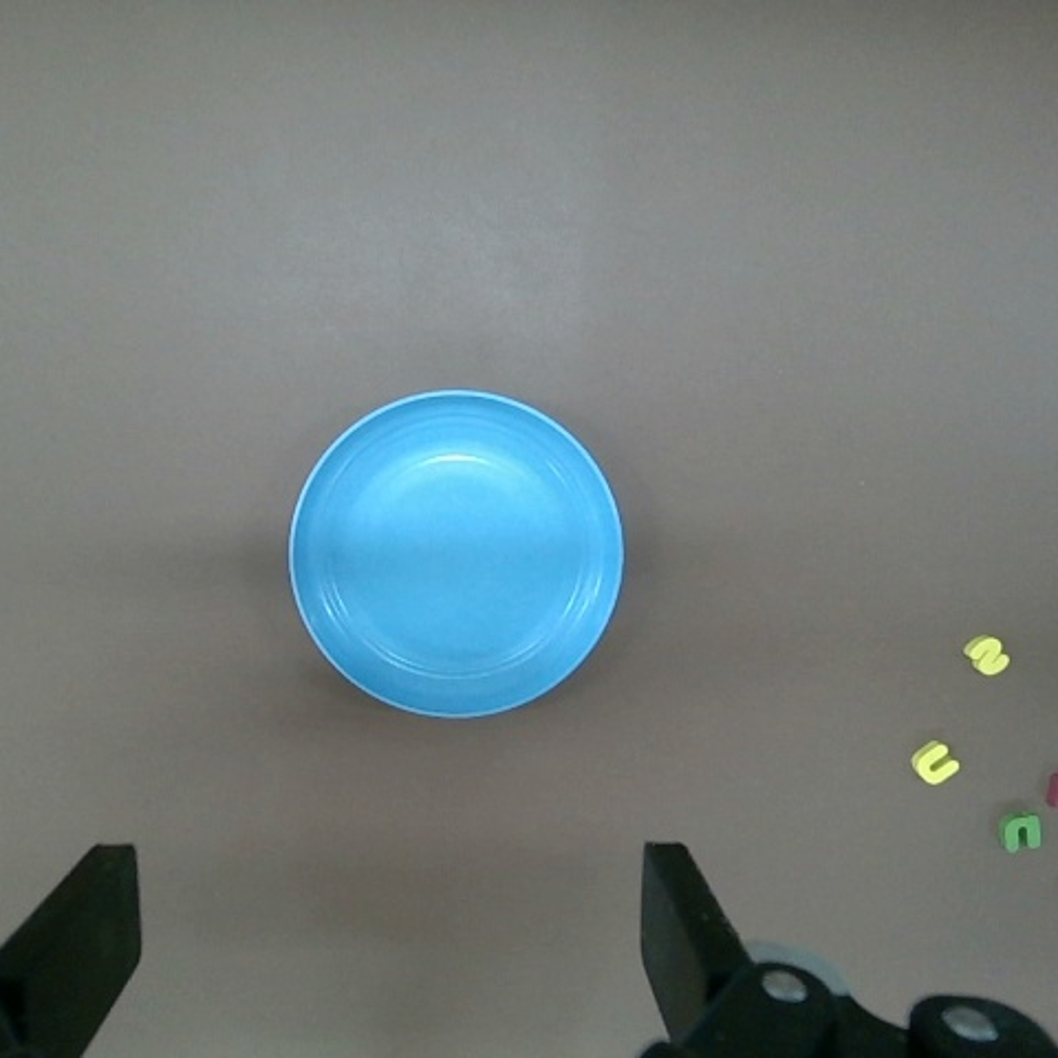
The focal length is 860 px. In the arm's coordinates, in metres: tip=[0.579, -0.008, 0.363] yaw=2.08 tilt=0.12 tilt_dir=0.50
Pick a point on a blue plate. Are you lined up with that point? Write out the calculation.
Blue plate: pixel (457, 530)
Spot straight below the gripper: (431, 518)
Error right in the image ≈ 0.015 m
Error up in the image ≈ -0.007 m
Image right, in the arm's axes = (cos(yaw), sin(yaw)) = (cos(2.08), sin(2.08)) = (-0.487, 0.873)
Image up, in the arm's axes = (-sin(yaw), cos(yaw)) = (-0.873, -0.487)
Move = error right × image right + error up × image up = 0.015 × (-0.487, 0.873) + (-0.007) × (-0.873, -0.487) = (-0.001, 0.017) m
Target = tip + move = (0.579, -0.008) + (-0.001, 0.017) = (0.578, 0.009) m
Length of the move = √((-0.001)² + 0.017²) = 0.017 m
Lined up (within 0.02 m)? 0.017 < 0.02, so yes
